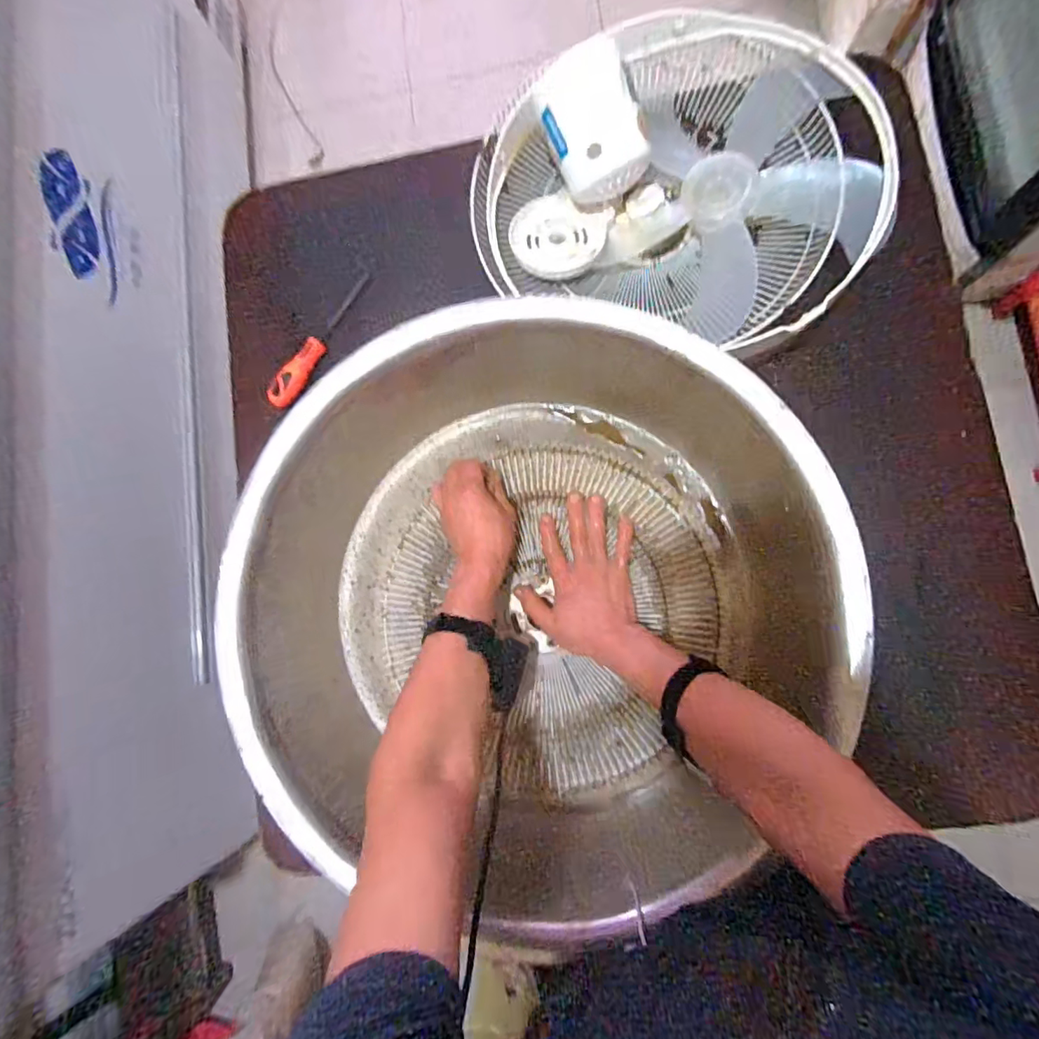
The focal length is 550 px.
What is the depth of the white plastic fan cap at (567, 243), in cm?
72.2
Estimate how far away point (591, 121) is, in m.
0.623
